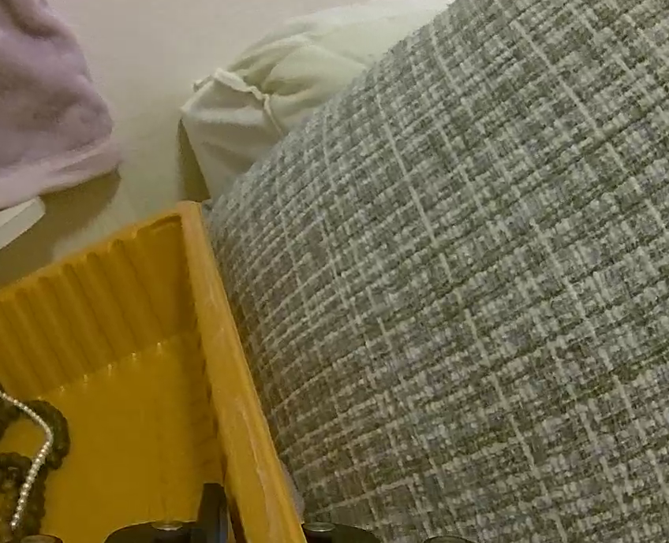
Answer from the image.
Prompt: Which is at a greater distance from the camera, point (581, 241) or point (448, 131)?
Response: point (448, 131)

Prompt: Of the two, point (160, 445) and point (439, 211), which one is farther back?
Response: point (160, 445)

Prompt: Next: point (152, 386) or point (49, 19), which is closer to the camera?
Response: point (152, 386)

